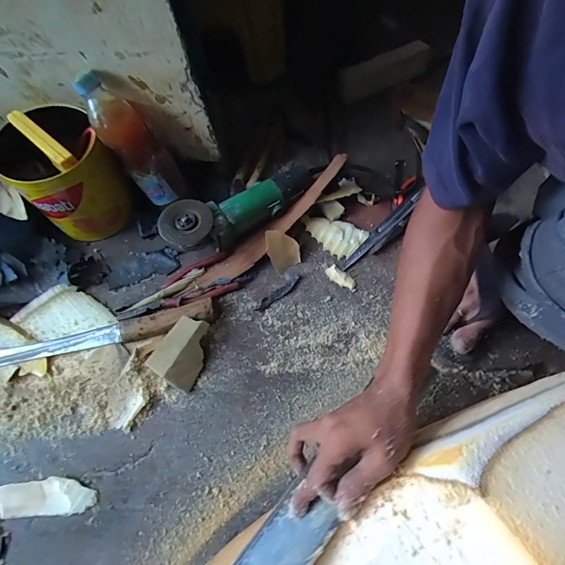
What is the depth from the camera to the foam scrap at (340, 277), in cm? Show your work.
Opposite edges: (326, 268), (355, 289)
Actual size across the line of sight ≈ 5.8 cm
Apparent size = √((355 - 326)² + (289 - 268)²) = 36 px
Focal length ≈ 350 px
Depth = focal length · actual size / apparent size = 350 · 5.8 / 36 = 56.4 cm
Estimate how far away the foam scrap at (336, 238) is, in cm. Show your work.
Opposite edges: (303, 220), (359, 246)
Actual size across the line of sight ≈ 10.7 cm
Apparent size = √((359 - 303)² + (246 - 220)²) = 62 px
Depth = focal length · actual size / apparent size = 350 · 10.7 / 62 = 60.4 cm
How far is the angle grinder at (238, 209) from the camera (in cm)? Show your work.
Opposite edges: (157, 228), (313, 182)
Actual size across the line of sight ≈ 27.1 cm
Apparent size = √((313 - 157)² + (228 - 182)²) = 163 px
Depth = focal length · actual size / apparent size = 350 · 27.1 / 163 = 58.2 cm
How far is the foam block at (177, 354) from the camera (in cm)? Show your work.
Opposite edges: (206, 321), (164, 379)
Actual size across the line of sight ≈ 10.6 cm
Apparent size = √((206 - 164)² + (379 - 321)²) = 72 px
Depth = focal length · actual size / apparent size = 350 · 10.6 / 72 = 51.5 cm
